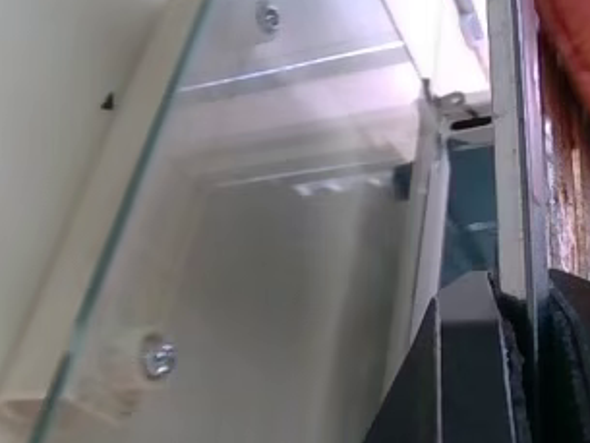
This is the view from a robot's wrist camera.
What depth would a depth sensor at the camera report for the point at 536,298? approximately 7.7 cm
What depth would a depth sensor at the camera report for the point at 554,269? approximately 8.6 cm
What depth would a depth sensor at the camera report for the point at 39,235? approximately 18.9 cm
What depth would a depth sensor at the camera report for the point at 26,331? approximately 18.1 cm
